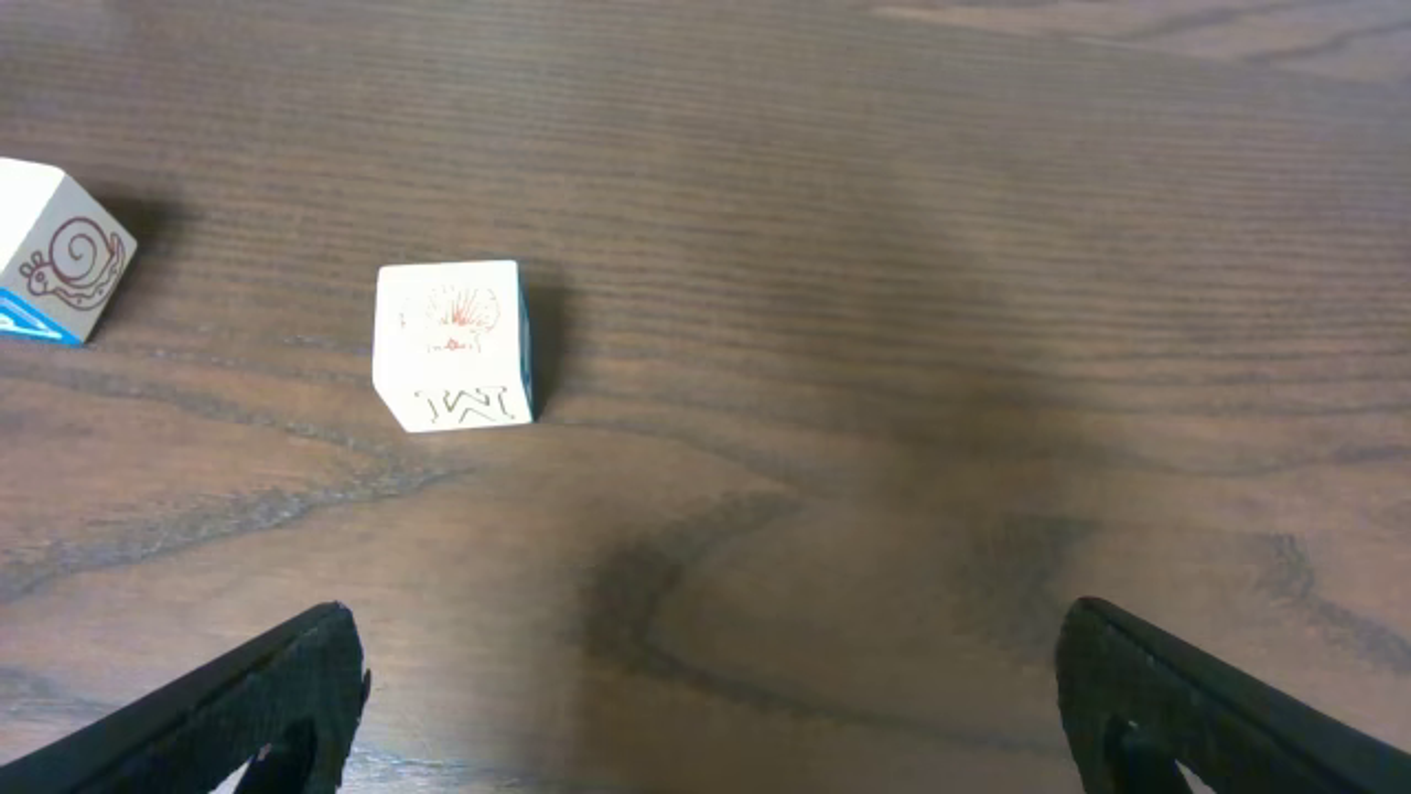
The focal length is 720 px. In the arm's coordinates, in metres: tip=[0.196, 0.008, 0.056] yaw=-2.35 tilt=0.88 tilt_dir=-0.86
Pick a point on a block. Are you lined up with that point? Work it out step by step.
Block: at (67, 245)
Spot straight below the gripper: (666, 688)
Error right in the image ≈ -0.140 m
Error up in the image ≈ 0.088 m
Image right, in the arm's axes = (cos(yaw), sin(yaw)) = (cos(-2.35), sin(-2.35)) = (-0.703, -0.711)
Image up, in the arm's axes = (-sin(yaw), cos(yaw)) = (0.711, -0.703)
Move = error right × image right + error up × image up = -0.140 × (-0.703, -0.711) + 0.088 × (0.711, -0.703) = (0.161, 0.038) m
Goal = tip + move = (0.196, 0.008) + (0.161, 0.038) = (0.357, 0.046) m
Length of the move = √(0.161² + 0.038²) = 0.165 m
Lined up (within 0.02 m)? 0.165 ≥ 0.02, so no
